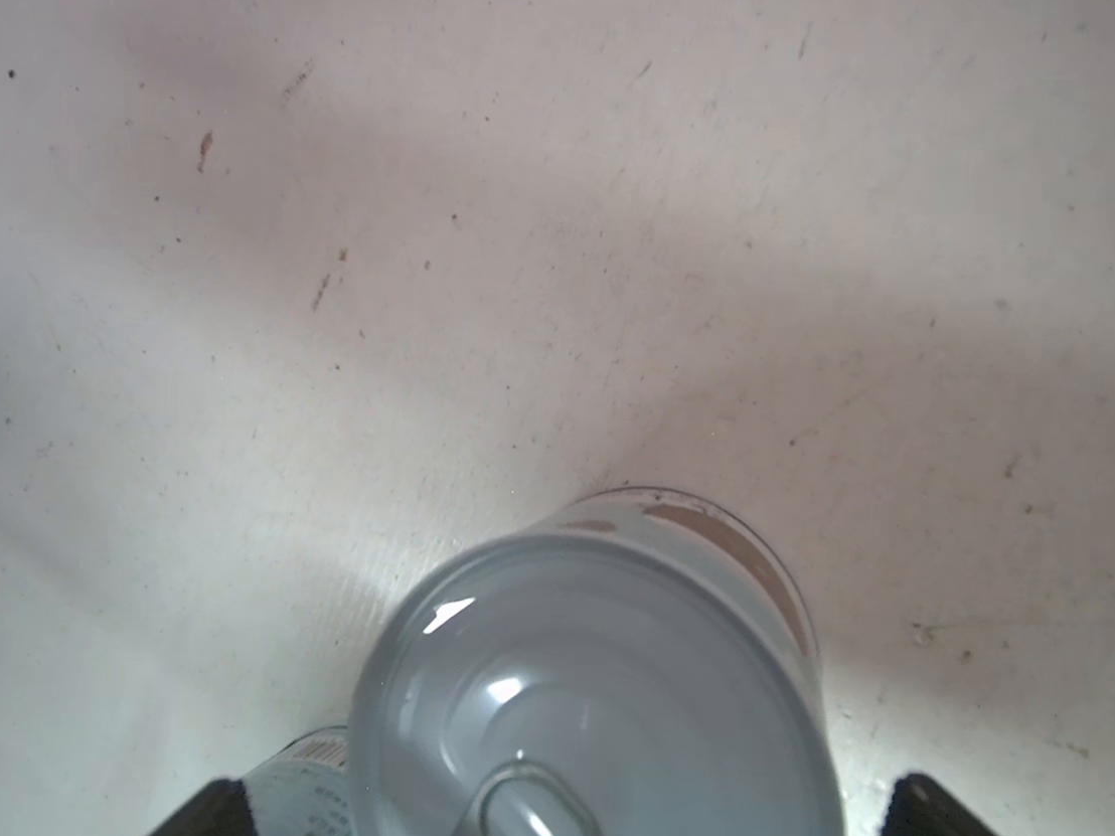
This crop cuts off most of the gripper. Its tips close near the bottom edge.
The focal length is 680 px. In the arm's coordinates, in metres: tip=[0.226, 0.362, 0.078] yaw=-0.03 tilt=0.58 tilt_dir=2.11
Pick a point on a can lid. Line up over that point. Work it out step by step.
Can lid: at (597, 806)
Going straight down, the gripper lands at: (581, 780)
Gap right in the image ≈ 0.003 m
Gap up in the image ≈ -0.004 m
Image right, in the arm's axes = (cos(yaw), sin(yaw)) = (cos(-0.03), sin(-0.03)) = (1.000, -0.030)
Image up, in the arm's axes = (-sin(yaw), cos(yaw)) = (0.030, 1.000)
Move = gap right · image right + gap up · image up = 0.003 · (1.000, -0.030) + (-0.004) · (0.030, 1.000) = (0.003, -0.004) m
Goal = tip + move = (0.226, 0.362) + (0.003, -0.004) = (0.229, 0.358) m
Distance to move = √(0.003² + (-0.004)²) = 0.005 m
Lined up before moving (within 0.02 m)? 0.005 < 0.02, so yes
